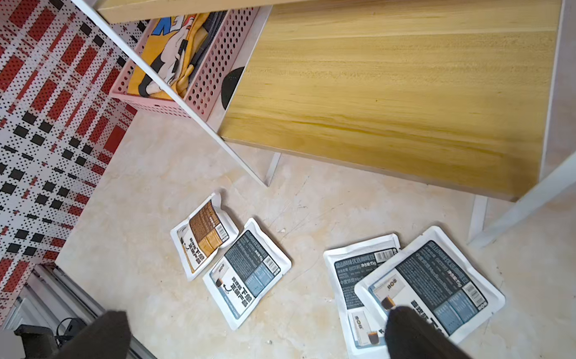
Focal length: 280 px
How far does the folded yellow cloth located at (163, 56) lie from the point of view of this shot (millimeters)? Just the number. 584
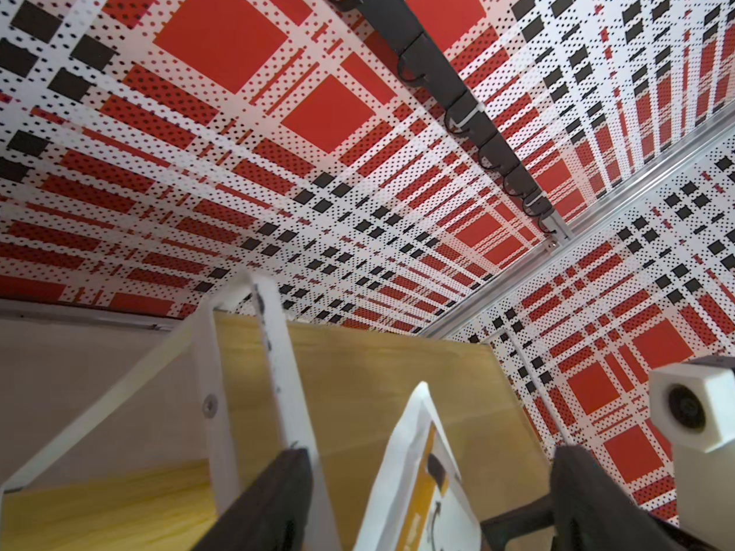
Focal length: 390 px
How far does the surface at (552, 3) lie from the point of view of this shot (millimeters)? Just the number. 346
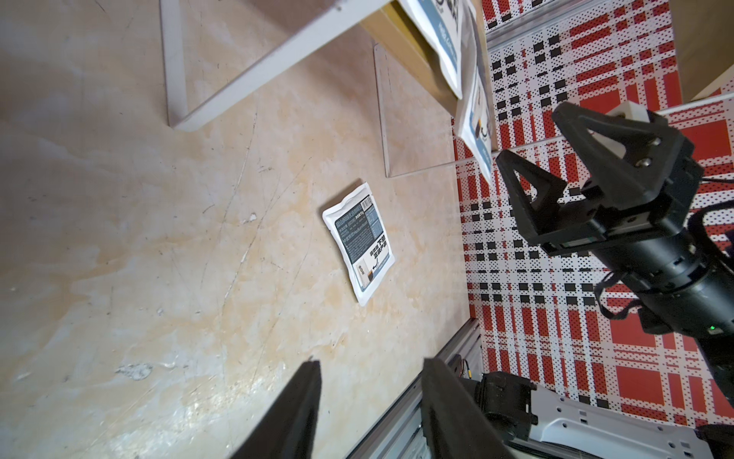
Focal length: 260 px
How far does the surface at (443, 262) lie from the point of view of this shot (millimeters)? Just the number. 576
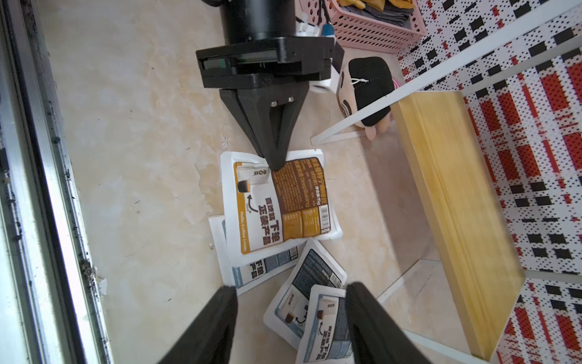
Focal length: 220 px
How far does the floor located at (136, 154) lie from the point of view of this shot (millimeters)? Just the number. 248
